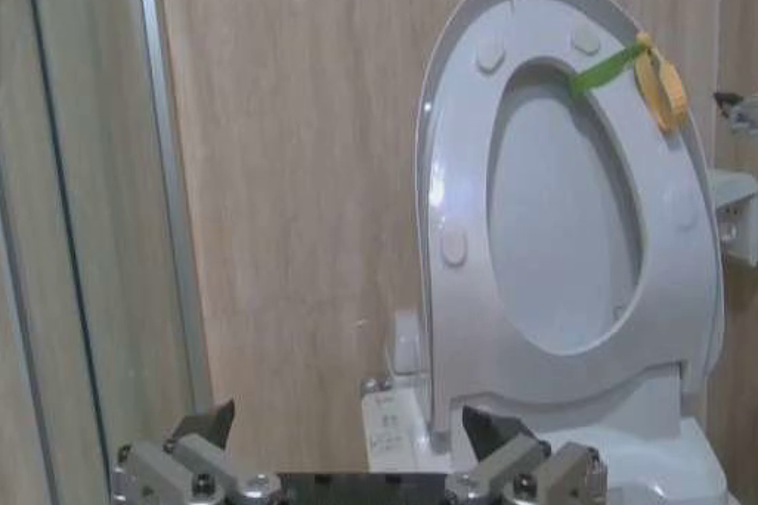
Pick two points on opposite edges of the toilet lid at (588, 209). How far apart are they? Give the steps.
Physical size ≈ 37.4 cm
Edge pixels: (419, 217), (709, 204)
Size in pixels = √((709 − 419)² + (217 − 204)²) = 290 px
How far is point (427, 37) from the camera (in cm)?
92.8
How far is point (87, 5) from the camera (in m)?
0.791
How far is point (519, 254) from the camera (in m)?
0.688
